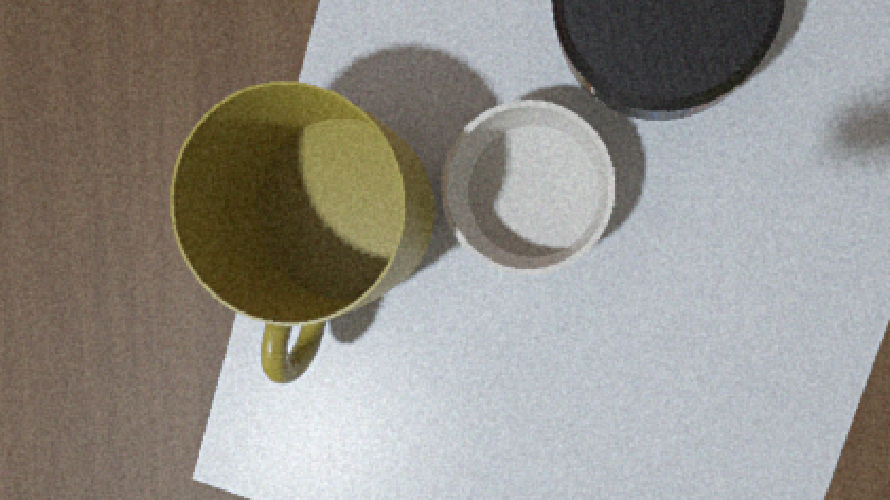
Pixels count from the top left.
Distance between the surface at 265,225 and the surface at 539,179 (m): 0.119
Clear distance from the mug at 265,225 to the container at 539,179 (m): 0.006
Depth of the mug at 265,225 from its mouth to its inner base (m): 0.063
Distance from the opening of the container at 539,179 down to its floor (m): 0.025
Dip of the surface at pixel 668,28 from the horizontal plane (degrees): 0
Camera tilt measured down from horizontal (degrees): 79
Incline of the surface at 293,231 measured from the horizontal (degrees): 0
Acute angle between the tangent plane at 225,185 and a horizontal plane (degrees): 87
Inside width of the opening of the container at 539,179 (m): 0.062
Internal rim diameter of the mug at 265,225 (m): 0.082
